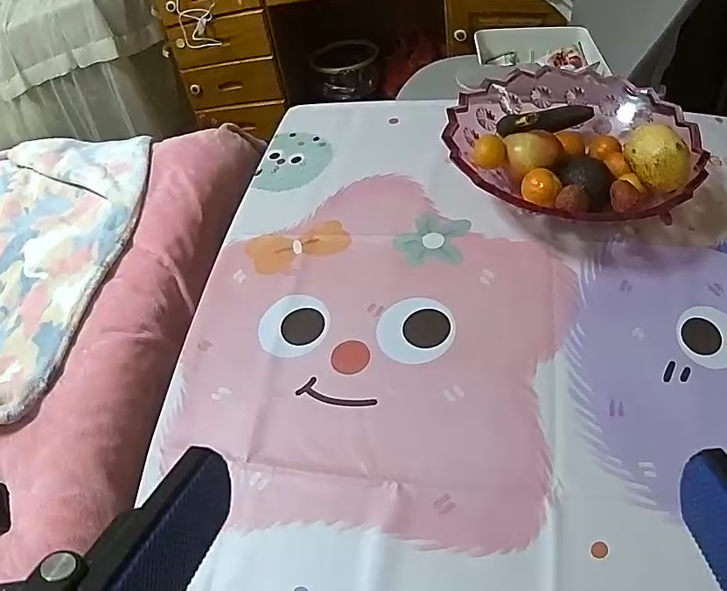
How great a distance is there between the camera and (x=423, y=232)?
534 millimetres

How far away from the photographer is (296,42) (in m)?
1.553

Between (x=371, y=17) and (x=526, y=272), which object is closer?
(x=526, y=272)

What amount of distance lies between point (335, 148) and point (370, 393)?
1.118 ft

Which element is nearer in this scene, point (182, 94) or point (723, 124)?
point (723, 124)

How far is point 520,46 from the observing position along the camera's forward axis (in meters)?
1.041

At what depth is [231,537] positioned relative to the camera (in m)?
0.375

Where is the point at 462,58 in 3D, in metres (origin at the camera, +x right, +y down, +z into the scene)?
(0.209, -0.538, 1.126)

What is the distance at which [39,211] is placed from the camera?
0.909m

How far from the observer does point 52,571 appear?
0.239 ft

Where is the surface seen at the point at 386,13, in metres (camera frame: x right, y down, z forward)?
(0.048, -0.953, 1.657)

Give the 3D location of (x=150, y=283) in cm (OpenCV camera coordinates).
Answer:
(-31.6, -1.8, 75.4)

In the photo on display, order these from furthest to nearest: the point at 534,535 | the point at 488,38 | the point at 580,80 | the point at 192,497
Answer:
the point at 488,38
the point at 580,80
the point at 534,535
the point at 192,497

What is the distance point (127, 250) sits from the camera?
31.46 inches

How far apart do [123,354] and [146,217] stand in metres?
0.253

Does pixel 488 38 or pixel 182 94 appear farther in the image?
pixel 182 94

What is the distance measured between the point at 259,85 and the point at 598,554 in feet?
5.010

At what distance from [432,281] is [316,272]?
11.4 cm

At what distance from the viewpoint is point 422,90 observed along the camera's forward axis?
1077mm

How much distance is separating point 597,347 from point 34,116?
1834 millimetres

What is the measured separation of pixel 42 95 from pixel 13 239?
0.905 metres

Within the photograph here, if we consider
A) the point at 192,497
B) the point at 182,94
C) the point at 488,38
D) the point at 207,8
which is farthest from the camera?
the point at 182,94

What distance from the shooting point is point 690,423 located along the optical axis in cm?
35.8
